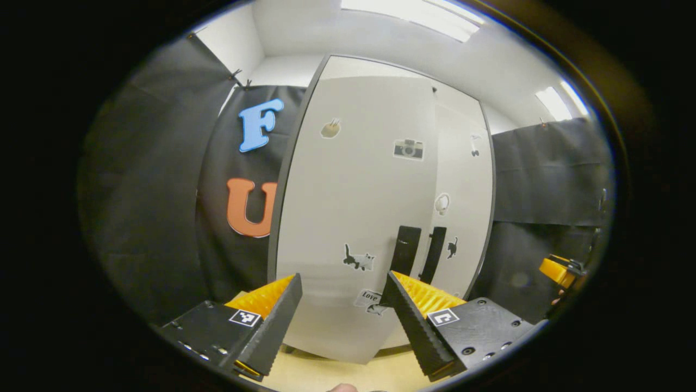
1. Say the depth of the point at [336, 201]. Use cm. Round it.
about 28 centimetres
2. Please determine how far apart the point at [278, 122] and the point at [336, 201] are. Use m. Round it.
about 0.78 metres
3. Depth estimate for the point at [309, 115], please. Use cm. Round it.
about 29 centimetres
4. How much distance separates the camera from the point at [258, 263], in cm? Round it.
about 76 centimetres
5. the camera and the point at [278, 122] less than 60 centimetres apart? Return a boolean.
false
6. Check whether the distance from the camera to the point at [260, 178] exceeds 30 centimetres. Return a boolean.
true
